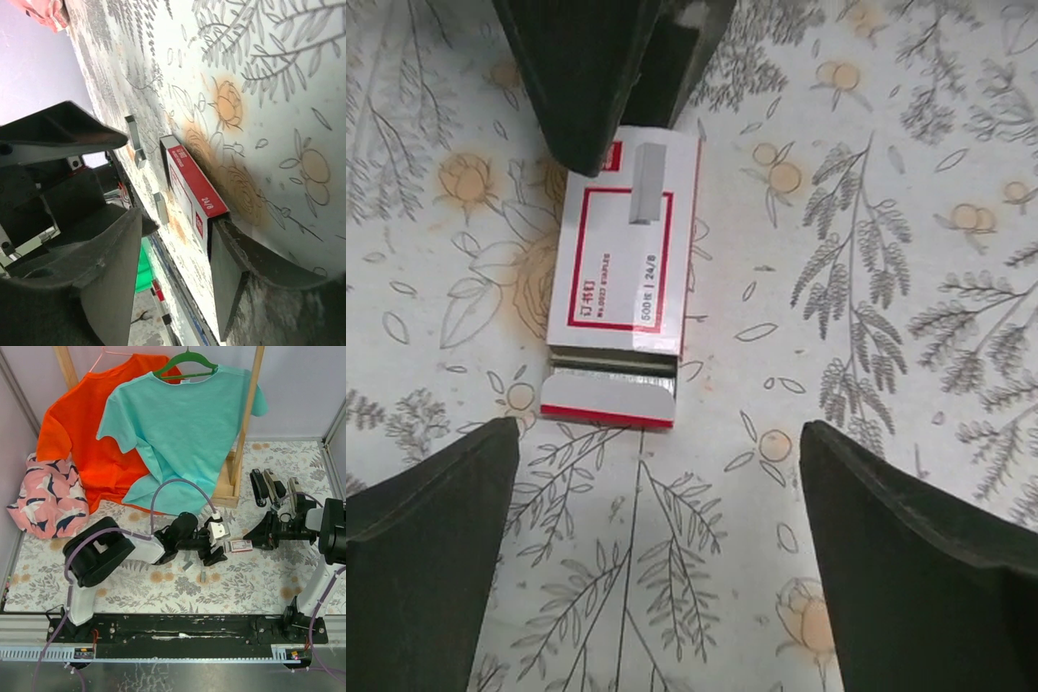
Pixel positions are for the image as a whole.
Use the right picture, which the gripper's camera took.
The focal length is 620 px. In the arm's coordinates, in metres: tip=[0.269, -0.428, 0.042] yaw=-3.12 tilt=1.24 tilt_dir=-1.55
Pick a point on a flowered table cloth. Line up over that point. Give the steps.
Flowered table cloth: pixel (992, 287)
Spot straight below the gripper: (663, 456)
Gap right in the image ≈ 0.103 m
Gap up in the image ≈ 0.052 m
Image right, in the arm's axes = (cos(yaw), sin(yaw)) = (cos(-3.12), sin(-3.12)) = (-1.000, -0.022)
Image up, in the arm's axes = (-sin(yaw), cos(yaw)) = (0.022, -1.000)
Move = gap right × image right + gap up × image up = 0.103 × (-1.000, -0.022) + 0.052 × (0.022, -1.000) = (-0.102, -0.054) m
New position = tip + move = (0.269, -0.428) + (-0.102, -0.054) = (0.167, -0.482) m
Length of the move = √((-0.102)² + (-0.054)²) = 0.115 m
Lined up to begin with (within 0.02 m)? 0.115 ≥ 0.02, so no
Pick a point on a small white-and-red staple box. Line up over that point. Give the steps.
Small white-and-red staple box: pixel (619, 266)
Spot straight below the gripper: (663, 456)
Gap right in the image ≈ -0.012 m
Gap up in the image ≈ 0.051 m
Image right, in the arm's axes = (cos(yaw), sin(yaw)) = (cos(-3.12), sin(-3.12)) = (-1.000, -0.022)
Image up, in the arm's axes = (-sin(yaw), cos(yaw)) = (0.022, -1.000)
Move = gap right × image right + gap up × image up = -0.012 × (-1.000, -0.022) + 0.051 × (0.022, -1.000) = (0.013, -0.051) m
New position = tip + move = (0.269, -0.428) + (0.013, -0.051) = (0.282, -0.479) m
Length of the move = √(0.013² + (-0.051)²) = 0.053 m
Lined up to begin with (within 0.02 m)? 0.053 ≥ 0.02, so no
